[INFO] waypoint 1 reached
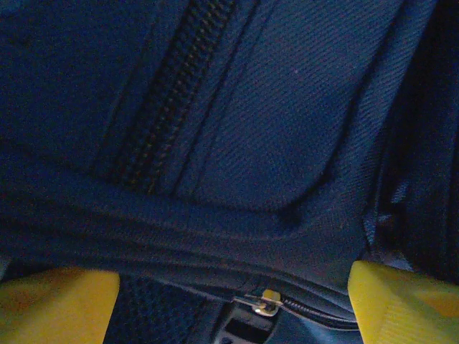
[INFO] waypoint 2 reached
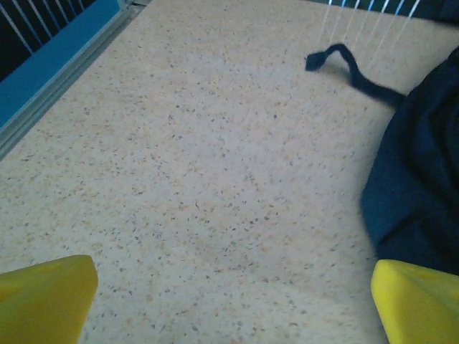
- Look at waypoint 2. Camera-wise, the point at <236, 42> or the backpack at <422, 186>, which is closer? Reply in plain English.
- Pretty sure it's the backpack at <422, 186>.
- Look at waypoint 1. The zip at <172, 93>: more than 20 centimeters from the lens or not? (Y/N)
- N.
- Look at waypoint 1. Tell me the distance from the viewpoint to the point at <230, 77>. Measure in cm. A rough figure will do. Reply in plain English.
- It's 7 centimeters away.
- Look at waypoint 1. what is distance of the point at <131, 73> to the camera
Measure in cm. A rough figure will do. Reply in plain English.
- Maybe 6 centimeters.
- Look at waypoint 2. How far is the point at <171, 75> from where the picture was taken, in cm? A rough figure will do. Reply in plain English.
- It's about 31 centimeters away.
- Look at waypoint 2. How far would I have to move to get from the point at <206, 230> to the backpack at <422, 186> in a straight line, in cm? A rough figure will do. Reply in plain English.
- Somewhere around 15 centimeters.
